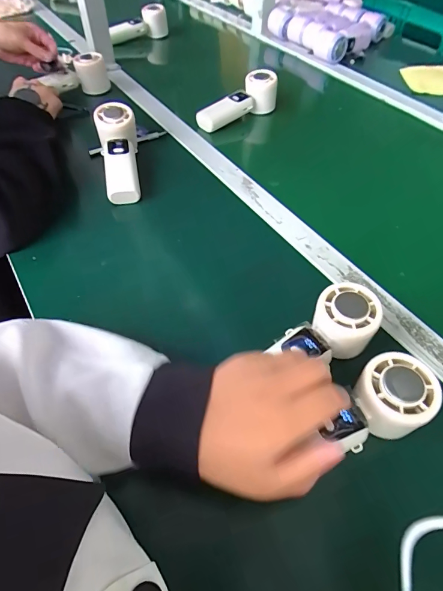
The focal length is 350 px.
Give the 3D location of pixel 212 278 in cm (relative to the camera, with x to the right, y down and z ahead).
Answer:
(-1.5, -2.9, 60.0)

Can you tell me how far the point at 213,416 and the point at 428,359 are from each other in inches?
9.47

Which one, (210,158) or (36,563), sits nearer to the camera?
(36,563)

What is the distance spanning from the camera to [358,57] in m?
0.84

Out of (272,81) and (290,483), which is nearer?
(290,483)

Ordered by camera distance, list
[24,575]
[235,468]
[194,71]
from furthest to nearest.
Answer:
1. [194,71]
2. [235,468]
3. [24,575]

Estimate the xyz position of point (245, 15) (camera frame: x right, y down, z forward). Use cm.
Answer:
(6.9, -79.1, 98.4)

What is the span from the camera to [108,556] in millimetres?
182

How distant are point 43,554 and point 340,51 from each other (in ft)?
3.23

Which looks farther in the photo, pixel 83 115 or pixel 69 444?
pixel 83 115

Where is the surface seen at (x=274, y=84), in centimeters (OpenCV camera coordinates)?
(9.4, -37.8, 62.4)

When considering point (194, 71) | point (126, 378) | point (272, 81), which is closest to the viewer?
point (126, 378)

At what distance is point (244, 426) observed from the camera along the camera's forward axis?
0.22 m

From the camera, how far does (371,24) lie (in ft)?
2.80

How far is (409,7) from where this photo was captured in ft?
3.09

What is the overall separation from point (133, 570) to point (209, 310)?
17.83 inches

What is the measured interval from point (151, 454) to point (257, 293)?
1.322 feet

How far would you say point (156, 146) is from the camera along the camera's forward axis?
569 mm

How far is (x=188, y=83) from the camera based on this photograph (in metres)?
1.08

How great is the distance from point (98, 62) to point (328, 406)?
0.74 metres

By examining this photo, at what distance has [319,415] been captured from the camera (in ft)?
0.75

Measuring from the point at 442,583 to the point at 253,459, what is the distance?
16.3cm

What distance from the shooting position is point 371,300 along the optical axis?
31.5 centimetres
